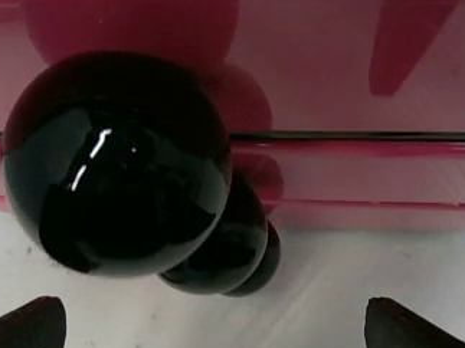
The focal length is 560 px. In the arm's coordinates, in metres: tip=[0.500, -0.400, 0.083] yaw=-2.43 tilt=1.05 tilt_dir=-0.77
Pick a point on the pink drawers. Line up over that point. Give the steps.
Pink drawers: pixel (418, 39)
Spot straight below the gripper: (212, 311)
Offset right in the image ~ 0.041 m
Offset up in the image ~ 0.027 m
Image right, in the arm's axes = (cos(yaw), sin(yaw)) = (cos(-2.43), sin(-2.43)) = (-0.757, -0.653)
Image up, in the arm's axes = (-sin(yaw), cos(yaw)) = (0.653, -0.757)
Move = offset right * image right + offset up * image up = 0.041 * (-0.757, -0.653) + 0.027 * (0.653, -0.757) = (-0.013, -0.047) m
Goal = tip + move = (0.500, -0.400) + (-0.013, -0.047) = (0.487, -0.447) m
Distance to move = sqrt((-0.013)**2 + (-0.047)**2) = 0.049 m
Lined up before moving (within 0.02 m)? 0.049 >= 0.02, so no
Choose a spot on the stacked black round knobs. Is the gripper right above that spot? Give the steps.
Stacked black round knobs: pixel (114, 163)
Spot straight below the gripper: (212, 311)
Offset right in the image ~ 0.004 m
Offset up in the image ~ 0.014 m
Image right, in the arm's axes = (cos(yaw), sin(yaw)) = (cos(-2.43), sin(-2.43)) = (-0.757, -0.653)
Image up, in the arm's axes = (-sin(yaw), cos(yaw)) = (0.653, -0.757)
Move = offset right * image right + offset up * image up = 0.004 * (-0.757, -0.653) + 0.014 * (0.653, -0.757) = (0.006, -0.013) m
Goal = tip + move = (0.500, -0.400) + (0.006, -0.013) = (0.506, -0.413) m
Distance to move = sqrt(0.006**2 + (-0.013)**2) = 0.014 m
Lined up (within 0.02 m)? 0.014 < 0.02, so yes
